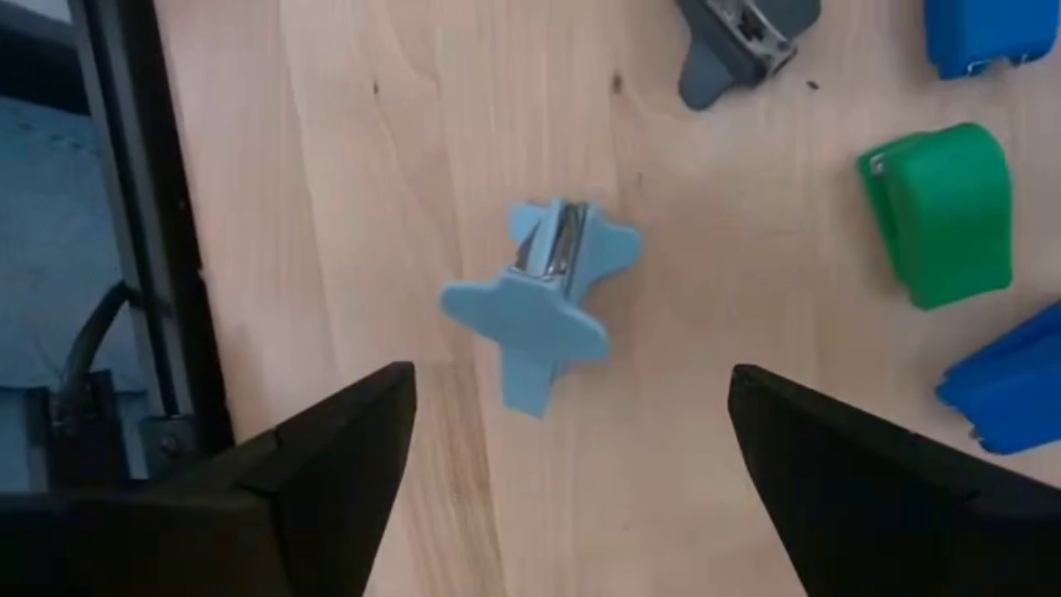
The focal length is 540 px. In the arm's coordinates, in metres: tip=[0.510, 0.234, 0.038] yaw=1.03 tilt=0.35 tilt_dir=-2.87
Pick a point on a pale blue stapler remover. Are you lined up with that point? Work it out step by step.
Pale blue stapler remover: at (518, 307)
Where the gripper would land: (608, 346)
Gap right in the image ≈ -0.013 m
Gap up in the image ≈ 0.016 m
Image right, in the arm's axes = (cos(yaw), sin(yaw)) = (cos(1.03), sin(1.03)) = (0.515, 0.857)
Image up, in the arm's axes = (-sin(yaw), cos(yaw)) = (-0.857, 0.515)
Move = gap right × image right + gap up × image up = -0.013 × (0.515, 0.857) + 0.016 × (-0.857, 0.515) = (-0.020, -0.003) m
Target = tip + move = (0.510, 0.234) + (-0.020, -0.003) = (0.490, 0.231) m
Length of the move = √((-0.020)² + (-0.003)²) = 0.02022 m
Lined up (within 0.02 m)? 0.02022 ≥ 0.02, so no
